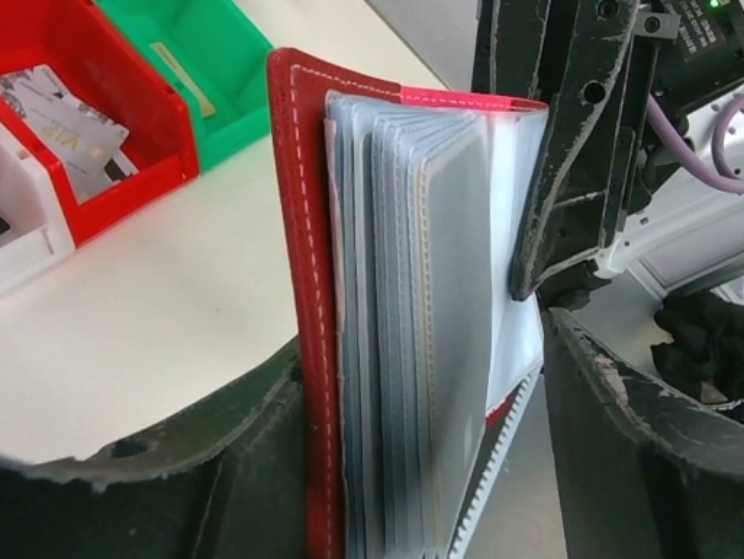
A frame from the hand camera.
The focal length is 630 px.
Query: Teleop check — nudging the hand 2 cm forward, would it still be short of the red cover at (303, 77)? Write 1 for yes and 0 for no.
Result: 0
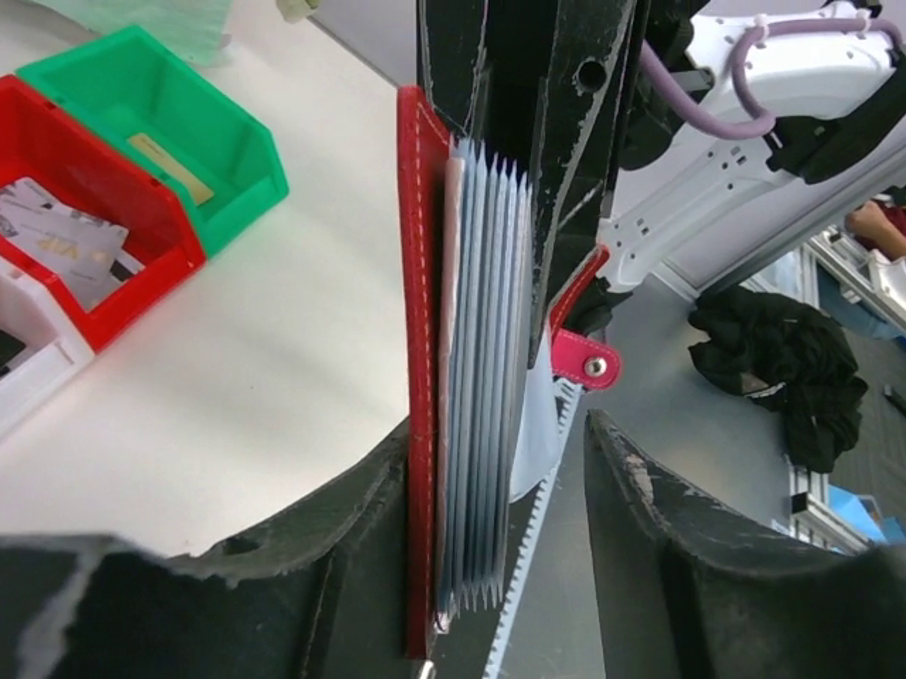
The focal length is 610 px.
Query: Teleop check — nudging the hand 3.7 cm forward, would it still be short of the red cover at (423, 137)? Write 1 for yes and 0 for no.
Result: 0
